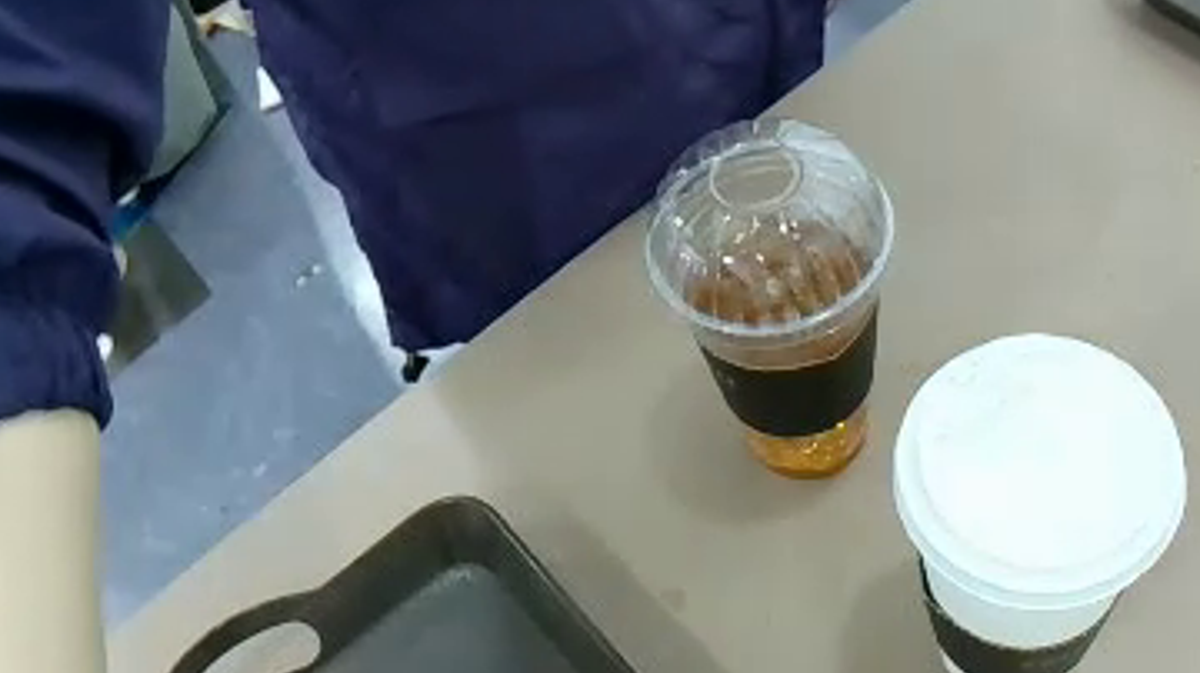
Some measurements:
What horizontal direction, left or right, takes the iced coffee cup at (771, 231) to the white cup at (1038, 461) in this picture? Right
Given a maximum jaw aperture of 0.03 m, is the iced coffee cup at (771, 231) too wide to be grasped between the jaws? Answer yes or no. Yes
Assuming the iced coffee cup at (771, 231) stays put, should the white cup at (1038, 461) be carried down or up in the picture to reach it? Up
